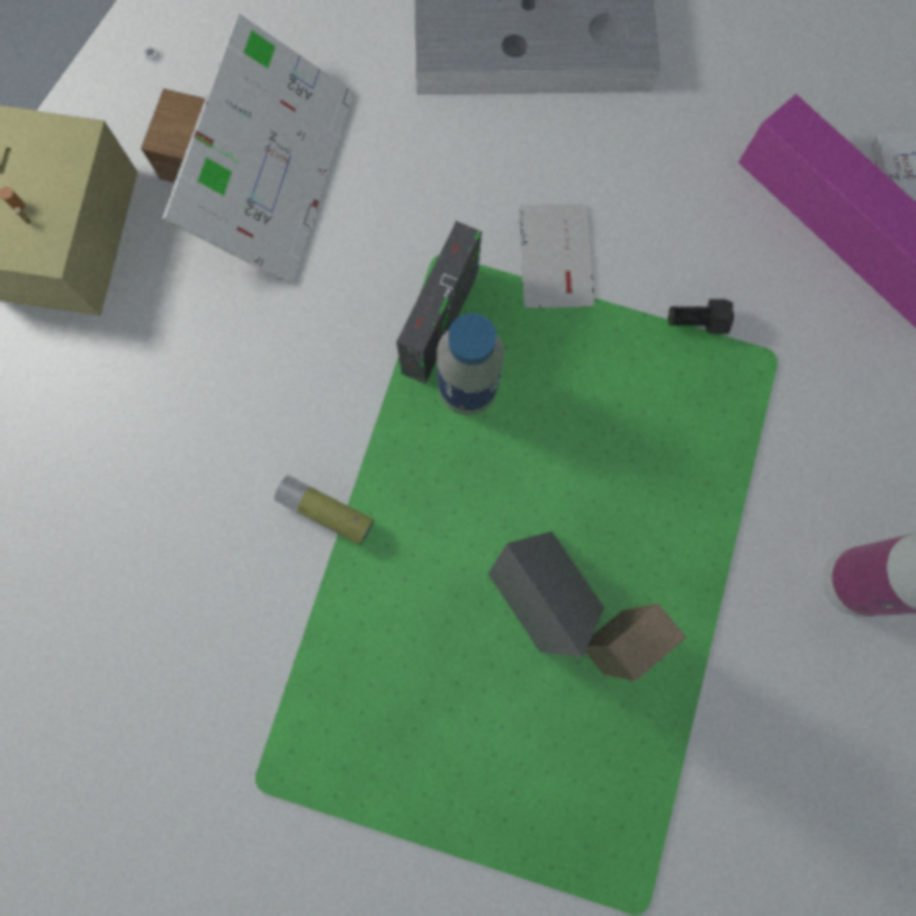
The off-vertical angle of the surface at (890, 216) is 90 degrees.
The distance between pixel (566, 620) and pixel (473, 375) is 18.4 centimeters.
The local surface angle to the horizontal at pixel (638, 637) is 1 degree.
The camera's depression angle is 78 degrees.
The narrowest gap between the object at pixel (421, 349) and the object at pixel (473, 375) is 0.7 centimeters.
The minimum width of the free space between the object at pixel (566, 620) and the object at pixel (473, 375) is 10.1 centimeters.
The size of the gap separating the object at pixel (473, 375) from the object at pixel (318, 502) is 9.9 centimeters.
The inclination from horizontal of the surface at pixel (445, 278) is 1 degree.
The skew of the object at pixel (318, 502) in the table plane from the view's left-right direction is 27 degrees.
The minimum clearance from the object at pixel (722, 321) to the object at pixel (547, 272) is 5.6 centimeters.
